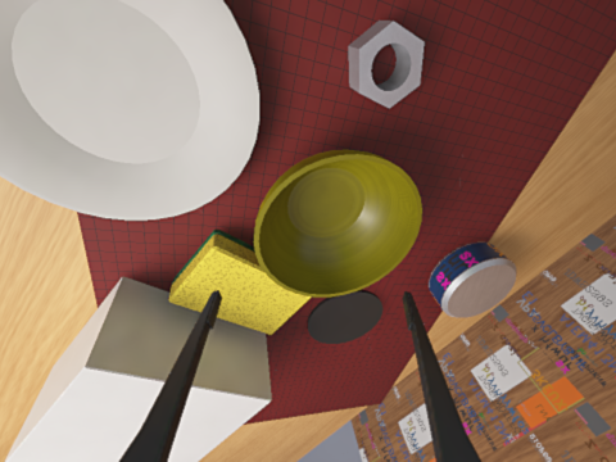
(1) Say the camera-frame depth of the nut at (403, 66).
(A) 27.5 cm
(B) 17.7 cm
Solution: B
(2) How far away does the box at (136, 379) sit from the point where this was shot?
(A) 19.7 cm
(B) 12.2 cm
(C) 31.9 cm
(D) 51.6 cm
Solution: A
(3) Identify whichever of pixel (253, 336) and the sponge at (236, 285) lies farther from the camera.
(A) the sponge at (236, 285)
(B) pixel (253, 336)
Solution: B
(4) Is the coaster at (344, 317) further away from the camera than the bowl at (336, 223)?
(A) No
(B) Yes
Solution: B
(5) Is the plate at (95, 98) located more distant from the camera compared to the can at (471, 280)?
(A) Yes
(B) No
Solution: B
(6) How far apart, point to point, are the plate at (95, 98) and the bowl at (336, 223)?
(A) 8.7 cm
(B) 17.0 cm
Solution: B
